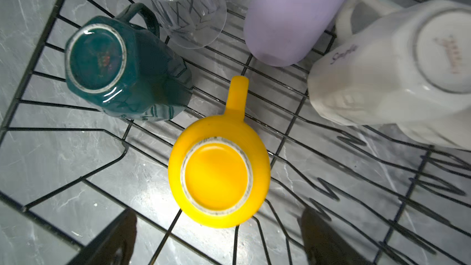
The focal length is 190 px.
Suppose the yellow mug @ column 219, row 166 and the dark green mug @ column 126, row 72 switched positions. On which side of the dark green mug @ column 126, row 72 would the yellow mug @ column 219, row 166 then be, left or right?
Answer:
left
To correct an aim that landed on the yellow mug @ column 219, row 166 when the dark green mug @ column 126, row 72 was the target, which way in the image should it move, right or left?
Answer:
left
Rotate this image 180 degrees: would the dark green mug @ column 126, row 72 then appear lower than the yellow mug @ column 219, row 166?
Answer:
yes
